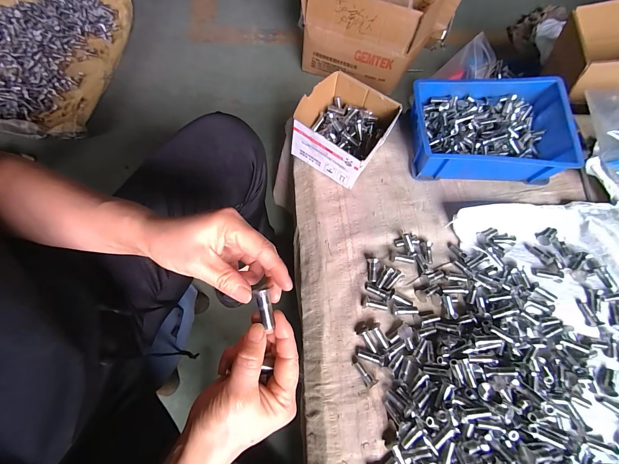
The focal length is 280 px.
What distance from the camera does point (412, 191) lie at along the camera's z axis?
50.6 centimetres

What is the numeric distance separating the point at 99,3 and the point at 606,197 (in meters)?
1.722

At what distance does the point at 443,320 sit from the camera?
41.5 centimetres

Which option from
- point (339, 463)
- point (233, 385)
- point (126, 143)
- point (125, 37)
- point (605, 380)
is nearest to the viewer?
point (233, 385)

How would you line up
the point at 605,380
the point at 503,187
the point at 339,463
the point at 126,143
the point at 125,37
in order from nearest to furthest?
the point at 339,463 → the point at 605,380 → the point at 503,187 → the point at 126,143 → the point at 125,37

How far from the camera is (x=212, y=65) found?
106.5 cm

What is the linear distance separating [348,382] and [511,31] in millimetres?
1666

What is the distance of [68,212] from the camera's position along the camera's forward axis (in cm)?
24.7

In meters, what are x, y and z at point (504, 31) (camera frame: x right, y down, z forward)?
(0.915, -0.938, 1.324)

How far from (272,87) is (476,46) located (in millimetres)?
640

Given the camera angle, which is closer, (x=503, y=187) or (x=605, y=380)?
(x=605, y=380)

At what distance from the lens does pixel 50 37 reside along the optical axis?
1.024 metres

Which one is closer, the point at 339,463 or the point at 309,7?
the point at 339,463

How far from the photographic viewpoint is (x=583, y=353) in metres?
0.402

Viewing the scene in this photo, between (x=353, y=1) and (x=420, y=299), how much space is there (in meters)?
0.877

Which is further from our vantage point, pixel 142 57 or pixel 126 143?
pixel 142 57

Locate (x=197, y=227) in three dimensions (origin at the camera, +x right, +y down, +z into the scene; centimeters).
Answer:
(-9.1, -0.4, 22.8)

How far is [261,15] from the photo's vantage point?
1.222 meters

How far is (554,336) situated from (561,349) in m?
0.018

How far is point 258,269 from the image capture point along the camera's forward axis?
0.270 meters

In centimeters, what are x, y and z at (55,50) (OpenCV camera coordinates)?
(-91.0, -65.0, 101.2)

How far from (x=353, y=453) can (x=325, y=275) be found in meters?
0.223

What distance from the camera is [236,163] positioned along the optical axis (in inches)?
15.44
